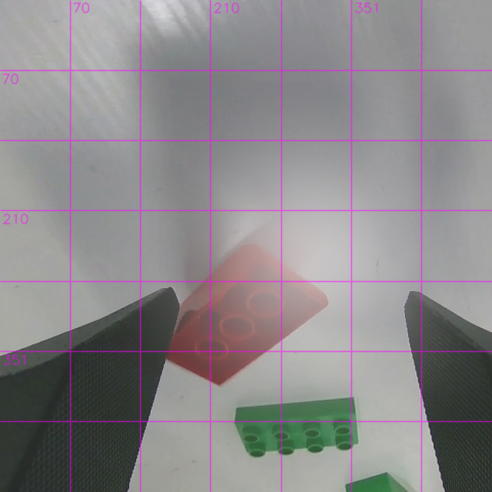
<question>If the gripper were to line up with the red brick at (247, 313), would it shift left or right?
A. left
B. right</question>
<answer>A.</answer>
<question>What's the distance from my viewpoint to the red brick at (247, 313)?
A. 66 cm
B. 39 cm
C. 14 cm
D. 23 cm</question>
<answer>C.</answer>
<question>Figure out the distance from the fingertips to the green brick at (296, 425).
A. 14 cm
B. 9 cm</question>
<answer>B.</answer>
